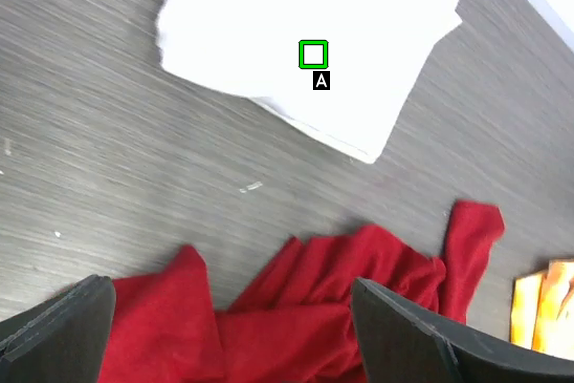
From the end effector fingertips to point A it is 21 cm.
